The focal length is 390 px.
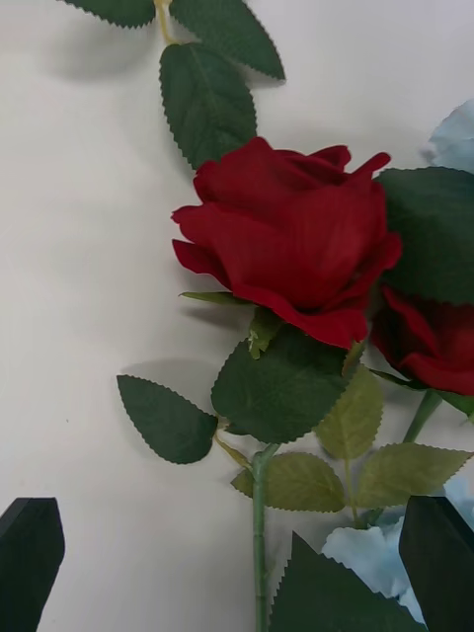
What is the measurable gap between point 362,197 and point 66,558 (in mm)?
205

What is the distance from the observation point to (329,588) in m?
0.156

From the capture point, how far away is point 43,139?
0.555 ft

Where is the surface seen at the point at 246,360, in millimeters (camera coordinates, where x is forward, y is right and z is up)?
(155, 5, -18)

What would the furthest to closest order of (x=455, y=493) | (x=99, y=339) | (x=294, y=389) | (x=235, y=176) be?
(x=455, y=493) > (x=99, y=339) > (x=294, y=389) > (x=235, y=176)

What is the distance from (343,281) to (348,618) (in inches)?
5.23

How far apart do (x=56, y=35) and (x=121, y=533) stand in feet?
0.759

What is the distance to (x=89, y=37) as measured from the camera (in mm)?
170

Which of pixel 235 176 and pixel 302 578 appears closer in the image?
pixel 235 176

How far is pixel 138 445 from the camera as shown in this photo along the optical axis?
0.610 feet

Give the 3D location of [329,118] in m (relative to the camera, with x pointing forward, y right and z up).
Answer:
(0.193, 0.047, 0.099)

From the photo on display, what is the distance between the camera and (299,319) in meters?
0.132

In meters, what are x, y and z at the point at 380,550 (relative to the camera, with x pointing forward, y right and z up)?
(0.164, 0.062, -0.100)

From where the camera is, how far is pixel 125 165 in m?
0.176

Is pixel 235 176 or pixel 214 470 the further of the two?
pixel 214 470

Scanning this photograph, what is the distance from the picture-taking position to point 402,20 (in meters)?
0.196

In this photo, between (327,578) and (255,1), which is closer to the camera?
(327,578)

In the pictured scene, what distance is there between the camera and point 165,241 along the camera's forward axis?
182 mm

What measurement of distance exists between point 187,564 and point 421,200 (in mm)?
204

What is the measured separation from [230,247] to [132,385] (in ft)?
0.269

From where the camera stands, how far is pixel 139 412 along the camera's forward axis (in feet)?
0.578

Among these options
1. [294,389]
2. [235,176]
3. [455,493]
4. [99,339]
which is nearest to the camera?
[235,176]
